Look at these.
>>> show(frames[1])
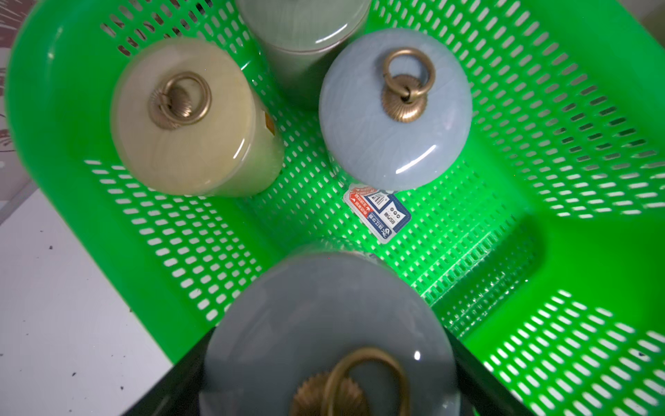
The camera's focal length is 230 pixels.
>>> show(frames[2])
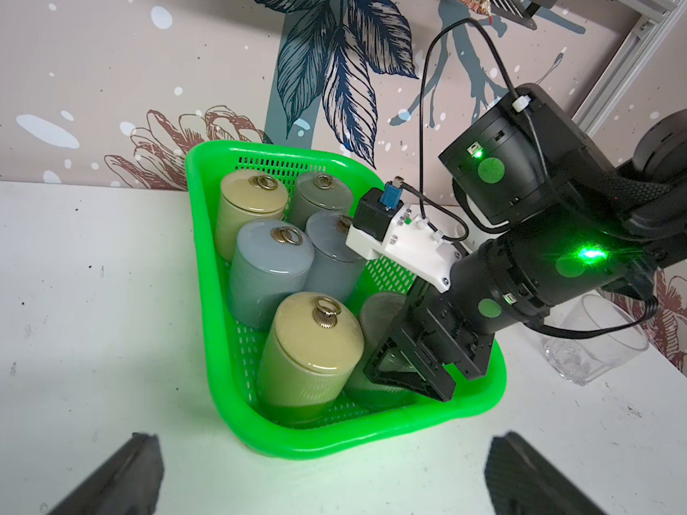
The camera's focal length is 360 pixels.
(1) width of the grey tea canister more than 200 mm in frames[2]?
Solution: No
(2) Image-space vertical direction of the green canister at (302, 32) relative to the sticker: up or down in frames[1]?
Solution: Up
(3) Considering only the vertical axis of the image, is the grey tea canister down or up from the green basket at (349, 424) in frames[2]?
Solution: Up
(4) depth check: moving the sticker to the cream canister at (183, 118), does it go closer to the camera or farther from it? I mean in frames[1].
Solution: Closer
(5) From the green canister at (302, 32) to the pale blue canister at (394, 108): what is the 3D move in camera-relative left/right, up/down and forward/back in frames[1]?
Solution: Right by 44 mm, down by 43 mm, back by 14 mm
